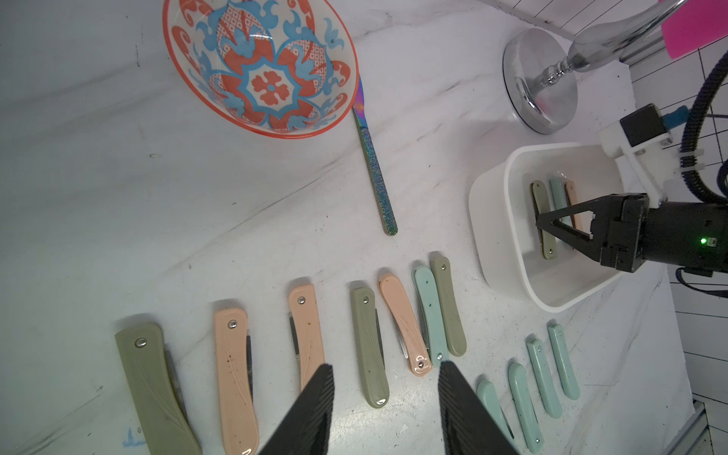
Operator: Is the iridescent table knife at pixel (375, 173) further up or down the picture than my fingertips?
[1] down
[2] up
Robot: 2
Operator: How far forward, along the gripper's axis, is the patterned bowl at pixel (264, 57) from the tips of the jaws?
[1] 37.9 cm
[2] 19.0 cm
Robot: 2
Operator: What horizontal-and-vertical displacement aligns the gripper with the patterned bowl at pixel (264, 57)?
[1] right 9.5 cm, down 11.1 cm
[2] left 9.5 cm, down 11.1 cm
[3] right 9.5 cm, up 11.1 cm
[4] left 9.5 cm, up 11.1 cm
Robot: 4
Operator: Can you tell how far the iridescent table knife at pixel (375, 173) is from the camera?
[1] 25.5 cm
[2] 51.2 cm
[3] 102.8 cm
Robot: 1
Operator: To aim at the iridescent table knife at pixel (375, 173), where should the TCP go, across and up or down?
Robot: Left 0.1 cm, up 1.9 cm
